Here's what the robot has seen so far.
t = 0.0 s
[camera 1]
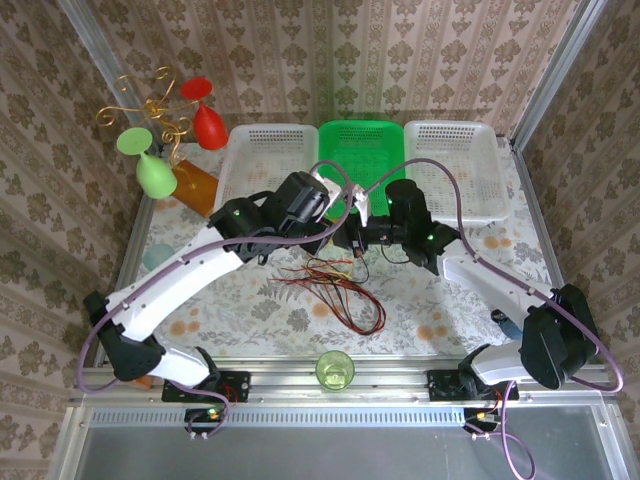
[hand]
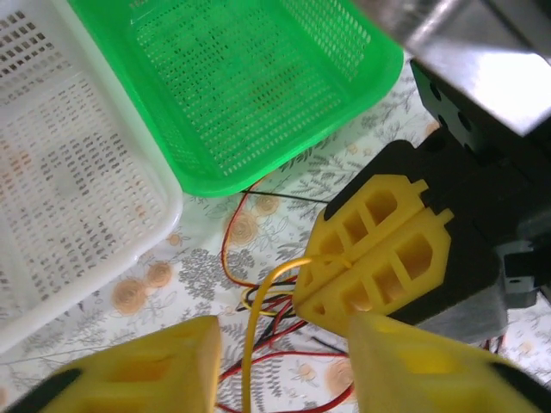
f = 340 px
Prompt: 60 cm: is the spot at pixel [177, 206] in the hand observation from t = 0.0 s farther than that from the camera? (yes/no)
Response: no

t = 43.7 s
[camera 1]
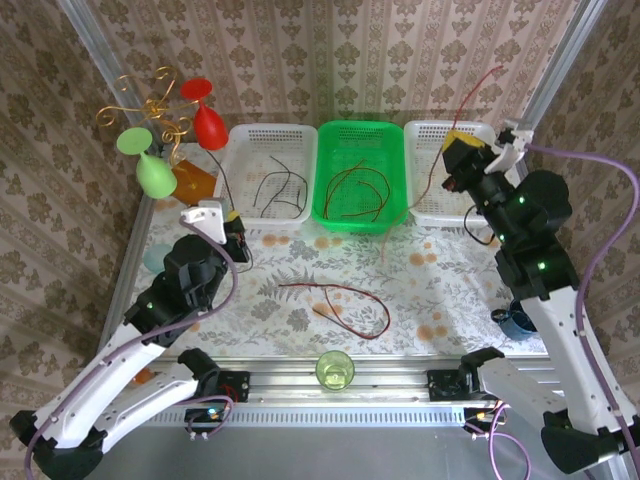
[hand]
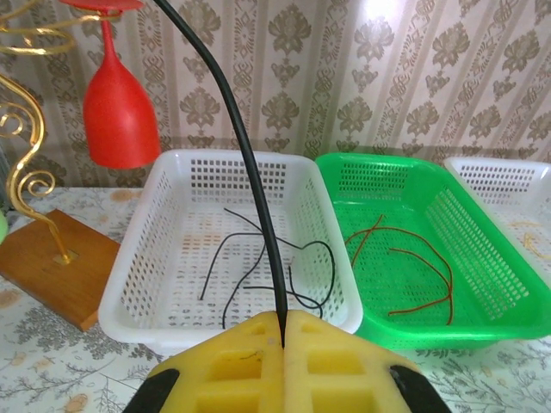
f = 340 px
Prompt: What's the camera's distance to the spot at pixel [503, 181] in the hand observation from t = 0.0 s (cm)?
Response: 8.4 cm

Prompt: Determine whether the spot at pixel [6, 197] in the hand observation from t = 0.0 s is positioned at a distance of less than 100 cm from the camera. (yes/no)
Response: yes

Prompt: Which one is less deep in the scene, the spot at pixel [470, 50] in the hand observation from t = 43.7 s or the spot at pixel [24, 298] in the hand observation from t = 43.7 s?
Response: the spot at pixel [24, 298] in the hand observation from t = 43.7 s

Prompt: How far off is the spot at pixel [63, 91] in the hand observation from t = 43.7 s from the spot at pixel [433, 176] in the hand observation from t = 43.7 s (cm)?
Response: 65.8 cm

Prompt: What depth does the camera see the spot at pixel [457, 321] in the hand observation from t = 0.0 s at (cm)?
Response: 9.0 cm

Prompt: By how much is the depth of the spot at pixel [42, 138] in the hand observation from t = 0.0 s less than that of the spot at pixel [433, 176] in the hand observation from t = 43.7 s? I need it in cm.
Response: 19.4 cm

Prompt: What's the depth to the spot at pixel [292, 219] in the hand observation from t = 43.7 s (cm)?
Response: 59.4 cm

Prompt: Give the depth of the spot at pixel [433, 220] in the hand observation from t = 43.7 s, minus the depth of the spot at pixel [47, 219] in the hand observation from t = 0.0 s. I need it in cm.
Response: 21.5 cm

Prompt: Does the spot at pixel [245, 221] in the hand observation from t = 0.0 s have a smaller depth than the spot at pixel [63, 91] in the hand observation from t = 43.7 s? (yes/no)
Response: yes

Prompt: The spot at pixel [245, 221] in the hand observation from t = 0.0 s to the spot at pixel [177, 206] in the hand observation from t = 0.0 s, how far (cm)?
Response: 11.1 cm

